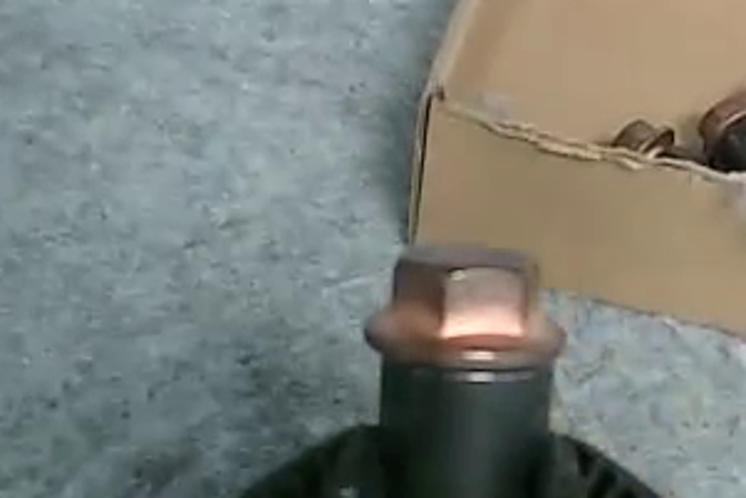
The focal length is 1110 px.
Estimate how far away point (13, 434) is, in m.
0.219
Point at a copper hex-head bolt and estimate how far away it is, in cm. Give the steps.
Pixel: (464, 308)
Edge pixels: (464, 248), (464, 365)
Size in pixels = 365 - 248 = 117 px
Physical size: about 1.2 cm
Distance = focal length * physical size / size in pixels = 1110 * 1.2 / 117 = 11.4 cm
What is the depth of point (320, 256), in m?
0.262
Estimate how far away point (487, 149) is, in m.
0.236
